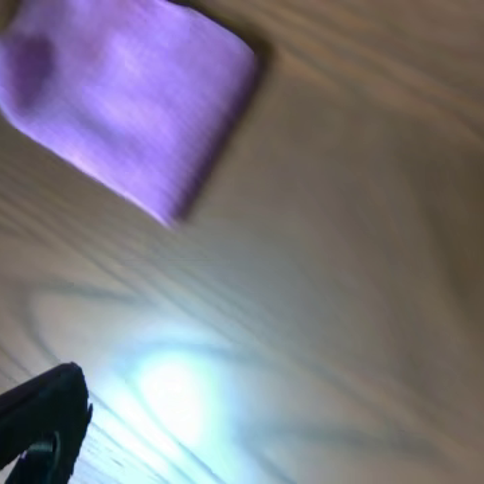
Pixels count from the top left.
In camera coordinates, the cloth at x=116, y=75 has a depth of 27.3 cm.
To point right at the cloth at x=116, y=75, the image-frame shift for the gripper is up.
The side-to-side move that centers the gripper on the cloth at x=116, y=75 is 11.3 cm to the left.
